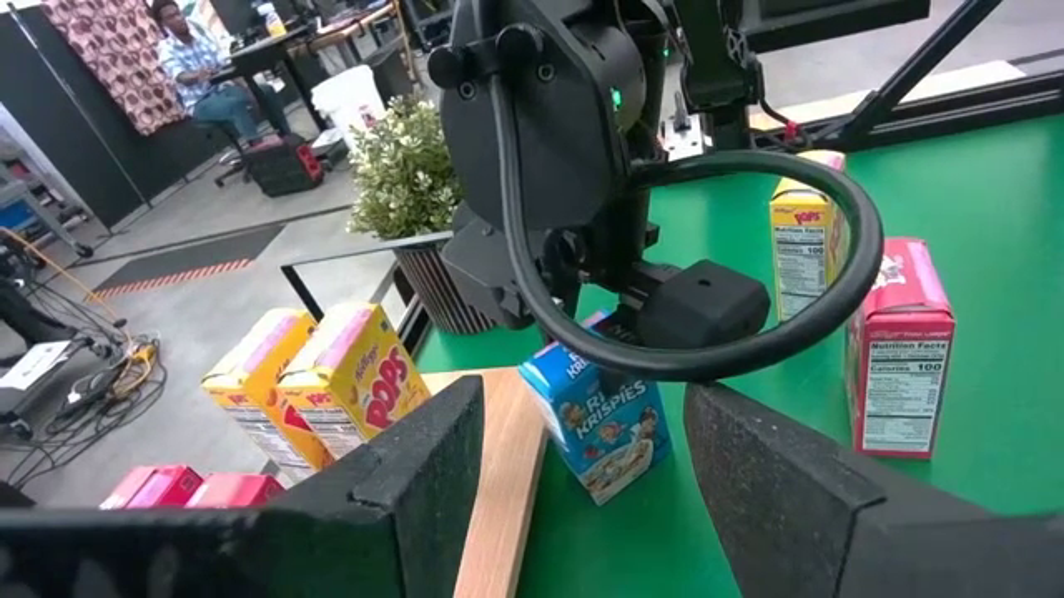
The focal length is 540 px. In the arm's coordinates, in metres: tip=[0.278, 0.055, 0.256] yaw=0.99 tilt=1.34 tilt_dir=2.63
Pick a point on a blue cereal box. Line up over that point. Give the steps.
Blue cereal box: at (600, 406)
Spot straight below the gripper: below the picture
Error right in the picture ≈ -0.020 m
Error up in the picture ≈ 0.166 m
Picture right, in the arm's axes = (cos(yaw), sin(yaw)) = (cos(0.99), sin(0.99)) = (0.549, 0.836)
Picture up, in the arm's axes = (-sin(yaw), cos(yaw)) = (-0.836, 0.549)
Move = error right × picture right + error up × picture up = -0.020 × (0.549, 0.836) + 0.166 × (-0.836, 0.549) = (-0.150, 0.074) m
Target = tip + move = (0.278, 0.055) + (-0.150, 0.074) = (0.128, 0.129) m
Distance to move = √((-0.150)² + 0.074²) = 0.167 m
Lined up before moving (within 0.02 m)? 0.167 ≥ 0.02, so no
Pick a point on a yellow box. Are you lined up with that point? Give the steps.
Yellow box: at (353, 384)
Spot straight below the gripper: below the picture
Error right in the picture ≈ -0.162 m
Error up in the picture ≈ 0.169 m
Picture right, in the arm's axes = (cos(yaw), sin(yaw)) = (cos(0.99), sin(0.99)) = (0.549, 0.836)
Picture up, in the arm's axes = (-sin(yaw), cos(yaw)) = (-0.836, 0.549)
Move = error right × picture right + error up × picture up = -0.162 × (0.549, 0.836) + 0.169 × (-0.836, 0.549) = (-0.230, -0.043) m
Target = tip + move = (0.278, 0.055) + (-0.230, -0.043) = (0.048, 0.012) m
Distance to move = √((-0.230)² + (-0.043)²) = 0.234 m
Lined up (within 0.02 m)? 0.234 ≥ 0.02, so no
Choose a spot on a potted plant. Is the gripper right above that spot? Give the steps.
Potted plant: at (404, 206)
Spot straight below the gripper: below the picture
Error right in the picture ≈ -0.158 m
Error up in the picture ≈ 0.372 m
Picture right, in the arm's axes = (cos(yaw), sin(yaw)) = (cos(0.99), sin(0.99)) = (0.549, 0.836)
Picture up, in the arm's axes = (-sin(yaw), cos(yaw)) = (-0.836, 0.549)
Move = error right × picture right + error up × picture up = -0.158 × (0.549, 0.836) + 0.372 × (-0.836, 0.549) = (-0.398, 0.072) m
Target = tip + move = (0.278, 0.055) + (-0.398, 0.072) = (-0.120, 0.127) m
Distance to move = √((-0.398)² + 0.072²) = 0.404 m
Lined up (within 0.02 m)? 0.404 ≥ 0.02, so no
